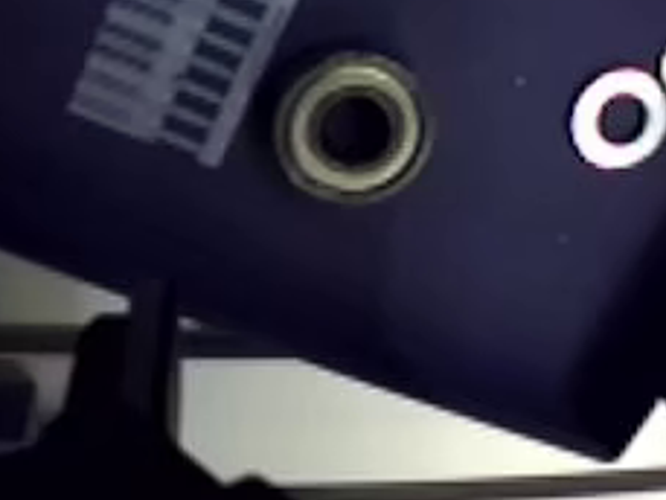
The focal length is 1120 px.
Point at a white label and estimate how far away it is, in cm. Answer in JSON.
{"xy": [178, 36], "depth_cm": 23.7}
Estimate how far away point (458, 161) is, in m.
0.251
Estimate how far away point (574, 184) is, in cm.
25.4
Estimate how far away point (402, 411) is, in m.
0.285
